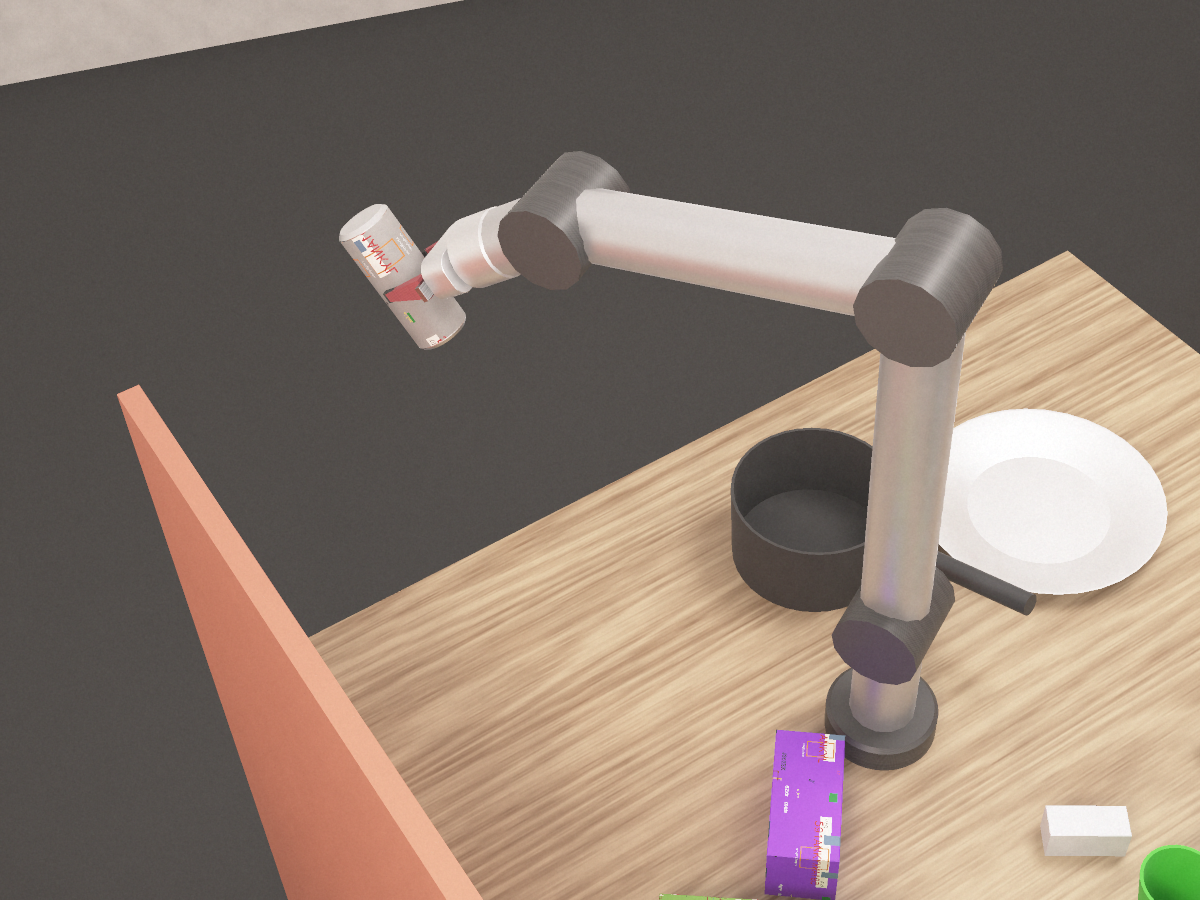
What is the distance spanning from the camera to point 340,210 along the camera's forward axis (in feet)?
10.778

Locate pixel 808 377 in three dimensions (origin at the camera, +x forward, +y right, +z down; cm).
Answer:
(295.3, 34.0, -11.8)

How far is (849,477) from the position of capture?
191.2cm

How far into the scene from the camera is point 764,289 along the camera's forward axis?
54.65 inches

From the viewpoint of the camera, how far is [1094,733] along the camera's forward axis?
68.04 inches

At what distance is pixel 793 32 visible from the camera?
11.814 feet

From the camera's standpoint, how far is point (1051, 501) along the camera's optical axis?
192.0cm

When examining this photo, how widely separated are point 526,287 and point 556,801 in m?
1.553

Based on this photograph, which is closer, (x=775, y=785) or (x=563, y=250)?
(x=563, y=250)

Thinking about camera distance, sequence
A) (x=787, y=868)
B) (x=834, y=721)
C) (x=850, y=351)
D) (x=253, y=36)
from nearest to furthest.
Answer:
1. (x=787, y=868)
2. (x=834, y=721)
3. (x=850, y=351)
4. (x=253, y=36)

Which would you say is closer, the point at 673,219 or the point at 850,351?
the point at 673,219

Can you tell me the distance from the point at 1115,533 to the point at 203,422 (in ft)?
5.208

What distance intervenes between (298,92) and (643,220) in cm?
224.0

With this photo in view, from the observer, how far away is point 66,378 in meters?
3.020

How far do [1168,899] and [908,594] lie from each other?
369mm

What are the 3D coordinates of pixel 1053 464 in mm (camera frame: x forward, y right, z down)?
(1955, 489, 16)

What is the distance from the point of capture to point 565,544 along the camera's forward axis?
1.911m

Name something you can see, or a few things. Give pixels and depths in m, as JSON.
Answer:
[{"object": "plate", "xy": [1049, 502], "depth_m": 1.919}, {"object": "box", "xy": [805, 815], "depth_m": 1.600}]
